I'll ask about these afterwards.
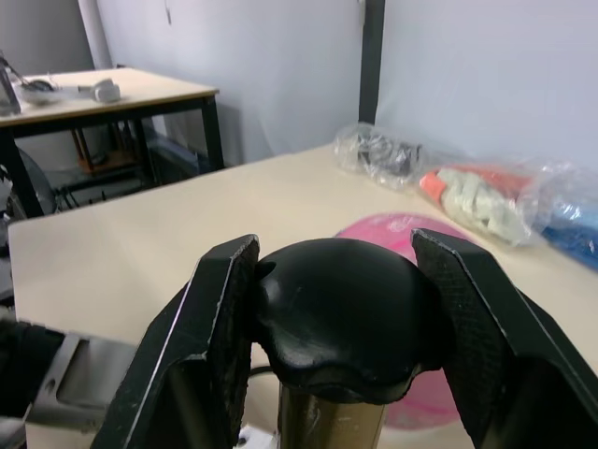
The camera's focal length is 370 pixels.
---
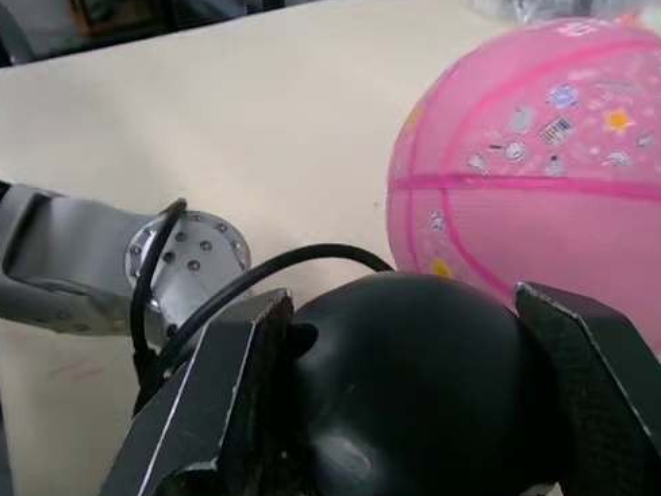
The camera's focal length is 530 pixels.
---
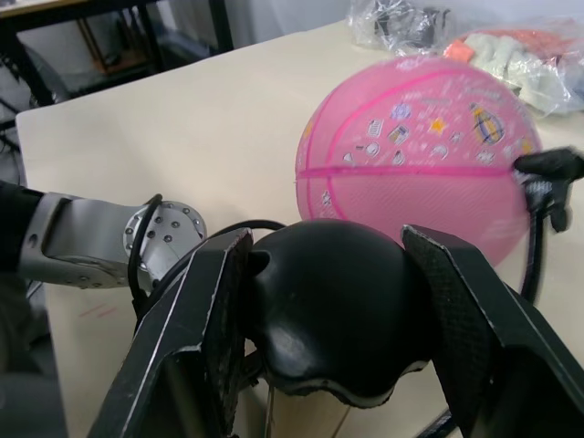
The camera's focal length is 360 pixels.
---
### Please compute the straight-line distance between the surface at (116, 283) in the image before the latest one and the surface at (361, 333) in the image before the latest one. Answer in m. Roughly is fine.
0.20 meters

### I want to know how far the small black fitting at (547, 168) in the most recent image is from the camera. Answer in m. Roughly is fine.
0.19 meters

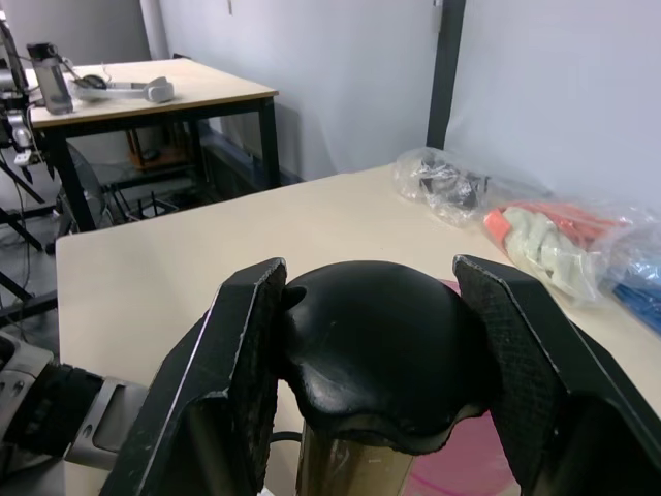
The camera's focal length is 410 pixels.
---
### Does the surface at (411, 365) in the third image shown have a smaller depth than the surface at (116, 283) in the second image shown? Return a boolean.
true

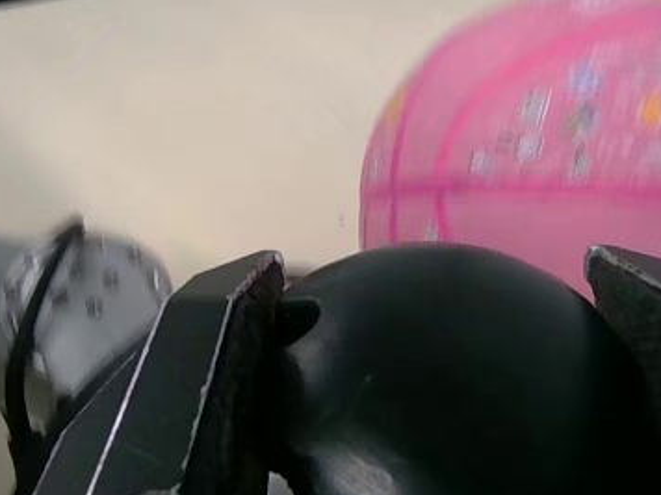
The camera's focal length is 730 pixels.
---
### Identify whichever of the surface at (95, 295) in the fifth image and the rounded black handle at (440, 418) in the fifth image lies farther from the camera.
the surface at (95, 295) in the fifth image

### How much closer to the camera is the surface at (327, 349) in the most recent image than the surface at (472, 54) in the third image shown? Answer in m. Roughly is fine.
0.45 meters

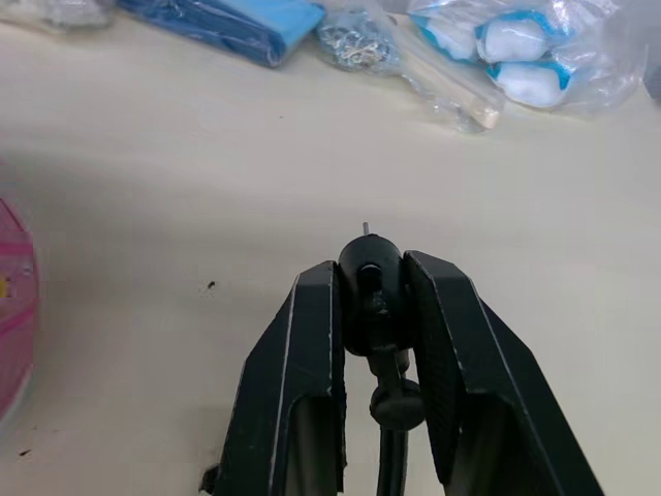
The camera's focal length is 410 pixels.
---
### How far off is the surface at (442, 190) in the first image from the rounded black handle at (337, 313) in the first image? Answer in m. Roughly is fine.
0.61 meters

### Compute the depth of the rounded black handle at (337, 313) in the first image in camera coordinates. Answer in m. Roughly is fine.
0.07 meters

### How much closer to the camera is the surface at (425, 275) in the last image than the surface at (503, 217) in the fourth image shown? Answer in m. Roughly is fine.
0.58 meters

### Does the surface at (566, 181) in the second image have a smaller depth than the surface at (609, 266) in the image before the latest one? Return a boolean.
false

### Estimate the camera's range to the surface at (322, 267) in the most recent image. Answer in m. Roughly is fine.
0.10 meters

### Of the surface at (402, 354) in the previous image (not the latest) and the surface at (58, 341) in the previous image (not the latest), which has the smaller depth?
the surface at (402, 354) in the previous image (not the latest)

